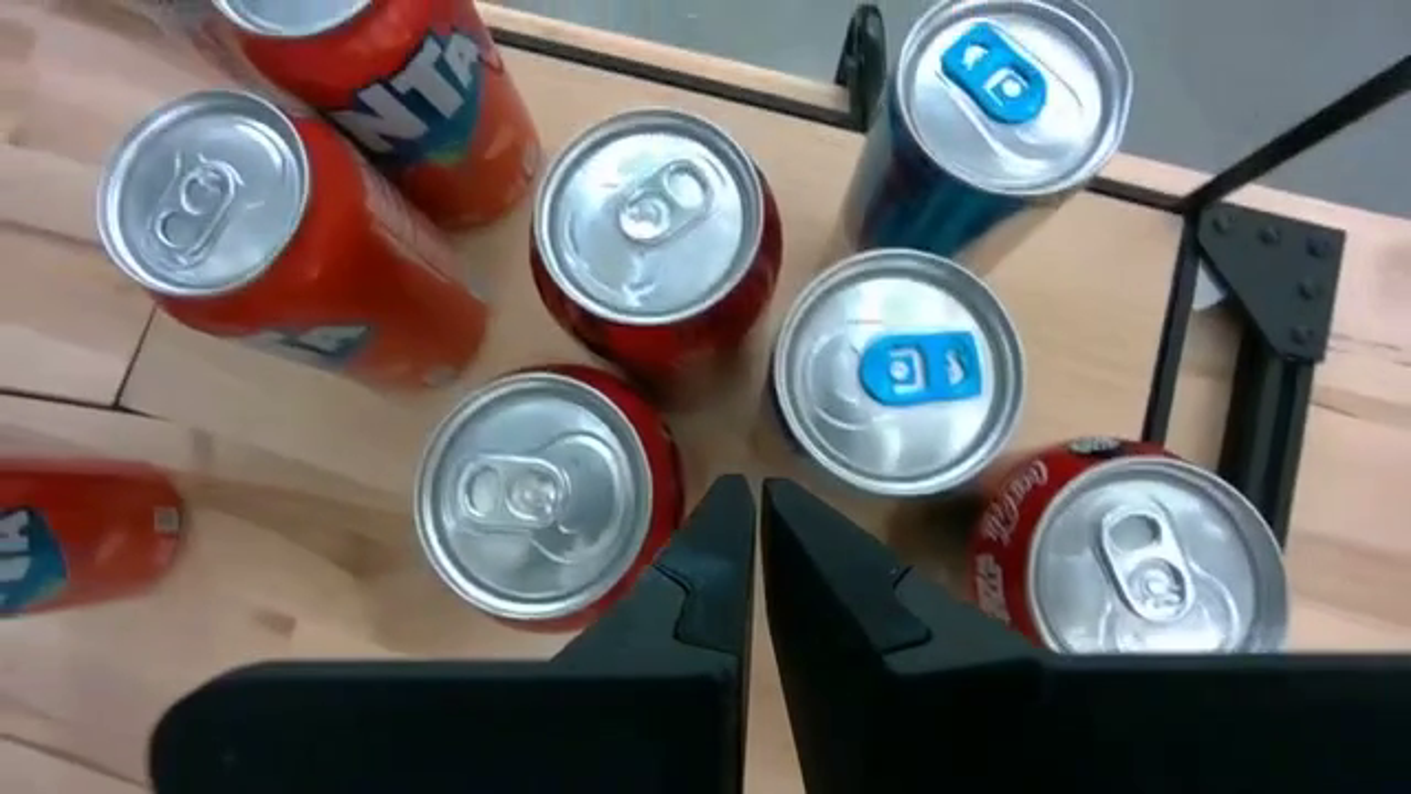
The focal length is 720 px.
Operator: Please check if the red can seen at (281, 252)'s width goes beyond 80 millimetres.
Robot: no
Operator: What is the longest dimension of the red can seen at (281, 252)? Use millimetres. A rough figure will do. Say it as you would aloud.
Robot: one hundred twenty millimetres
